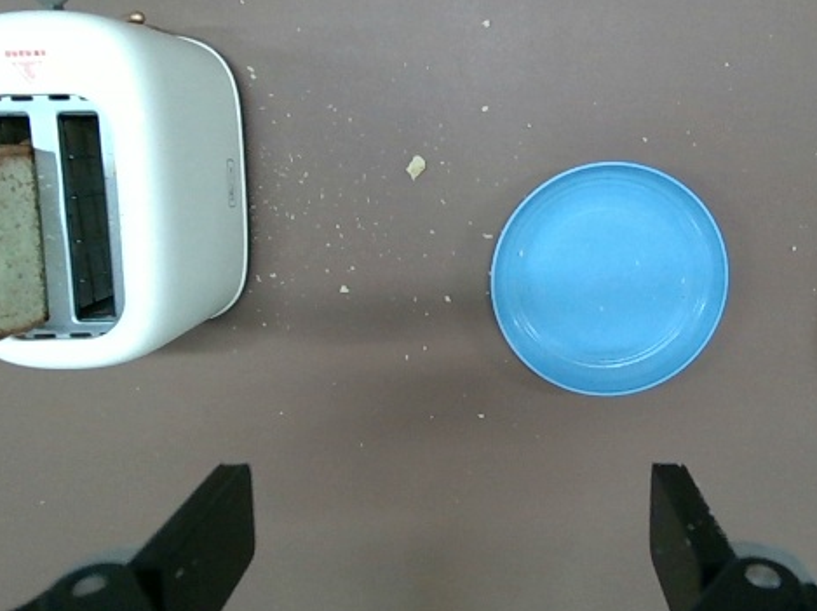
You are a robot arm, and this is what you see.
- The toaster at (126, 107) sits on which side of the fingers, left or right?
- Pretty sure it's left.
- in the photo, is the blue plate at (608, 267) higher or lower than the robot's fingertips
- The blue plate at (608, 267) is higher in the photo.
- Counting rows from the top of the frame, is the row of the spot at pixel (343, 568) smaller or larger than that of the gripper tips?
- The row number is larger for the spot at pixel (343, 568).
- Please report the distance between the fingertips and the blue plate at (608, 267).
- roughly 42.9 centimeters
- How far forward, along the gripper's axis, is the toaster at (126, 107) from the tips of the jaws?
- Close to 24.8 centimeters.
